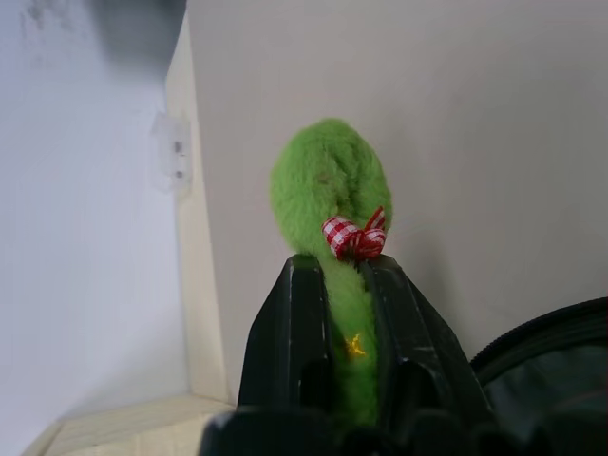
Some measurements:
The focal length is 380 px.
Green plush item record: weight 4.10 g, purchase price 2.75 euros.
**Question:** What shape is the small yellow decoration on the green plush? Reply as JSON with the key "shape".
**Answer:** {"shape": "star"}

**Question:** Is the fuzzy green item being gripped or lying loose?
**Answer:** Gripped between the jaws

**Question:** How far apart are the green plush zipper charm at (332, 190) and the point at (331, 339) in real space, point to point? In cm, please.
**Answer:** Around 4 cm.

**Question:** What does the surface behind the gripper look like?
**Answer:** A plain, pale grey surface

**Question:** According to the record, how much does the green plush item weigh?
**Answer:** 4.10 g

